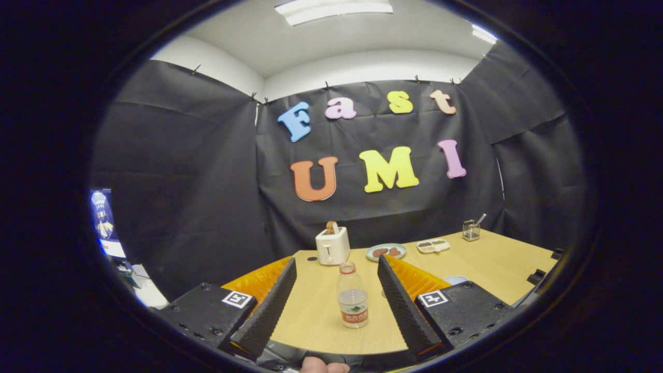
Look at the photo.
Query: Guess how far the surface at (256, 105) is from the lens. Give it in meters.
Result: 1.201
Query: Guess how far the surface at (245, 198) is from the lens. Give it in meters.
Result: 0.994
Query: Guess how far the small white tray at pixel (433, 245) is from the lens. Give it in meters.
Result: 0.706
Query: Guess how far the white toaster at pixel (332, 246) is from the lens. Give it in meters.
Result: 0.720
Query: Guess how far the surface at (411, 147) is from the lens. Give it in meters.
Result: 1.023
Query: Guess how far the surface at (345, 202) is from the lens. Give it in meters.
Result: 1.033
